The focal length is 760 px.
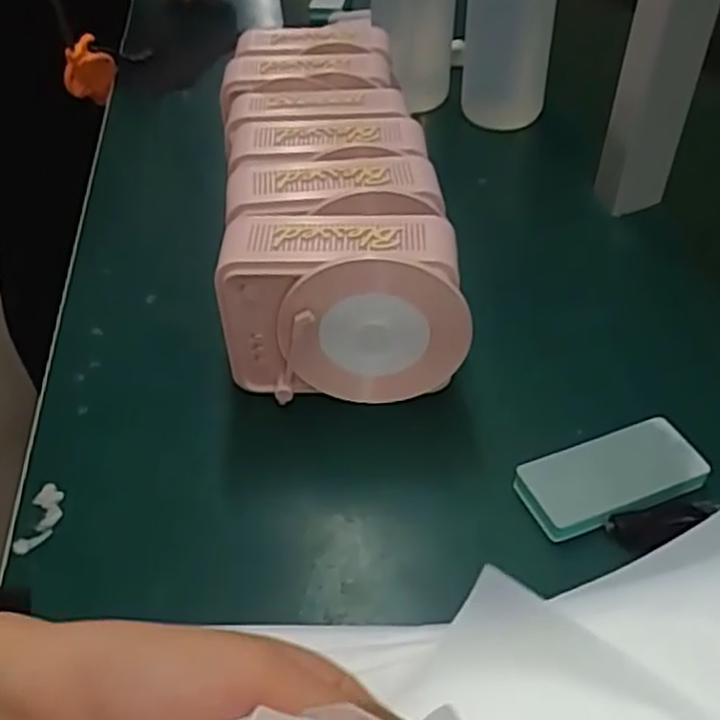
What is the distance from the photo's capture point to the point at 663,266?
0.580m

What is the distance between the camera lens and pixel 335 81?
53.2cm

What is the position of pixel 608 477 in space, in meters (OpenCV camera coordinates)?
(0.125, 0.059, 0.379)

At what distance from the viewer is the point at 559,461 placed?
1.284ft

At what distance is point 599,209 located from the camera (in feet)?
1.934

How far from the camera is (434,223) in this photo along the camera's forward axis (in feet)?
1.319

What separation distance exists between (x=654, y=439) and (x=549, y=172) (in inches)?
11.56

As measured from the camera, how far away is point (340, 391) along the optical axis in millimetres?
434

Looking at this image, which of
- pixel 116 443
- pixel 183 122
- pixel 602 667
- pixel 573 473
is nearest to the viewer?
pixel 602 667

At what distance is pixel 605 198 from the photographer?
0.584m

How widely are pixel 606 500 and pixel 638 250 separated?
0.269m

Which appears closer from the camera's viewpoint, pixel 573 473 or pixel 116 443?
pixel 573 473

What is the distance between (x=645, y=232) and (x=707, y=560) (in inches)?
12.98

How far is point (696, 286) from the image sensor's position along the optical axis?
590mm

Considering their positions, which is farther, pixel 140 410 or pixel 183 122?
pixel 183 122

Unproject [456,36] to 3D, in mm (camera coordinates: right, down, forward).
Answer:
(95, -316, 738)

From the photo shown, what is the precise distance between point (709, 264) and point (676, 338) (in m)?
0.065

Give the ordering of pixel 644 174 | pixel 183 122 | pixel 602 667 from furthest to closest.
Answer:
1. pixel 183 122
2. pixel 644 174
3. pixel 602 667

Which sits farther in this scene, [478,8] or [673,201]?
[478,8]

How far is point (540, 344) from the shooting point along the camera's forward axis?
0.602 m

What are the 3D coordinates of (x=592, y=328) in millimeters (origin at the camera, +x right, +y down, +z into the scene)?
(184, -25, 598)

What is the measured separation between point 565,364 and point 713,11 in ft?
0.872

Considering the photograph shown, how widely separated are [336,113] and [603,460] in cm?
28.3
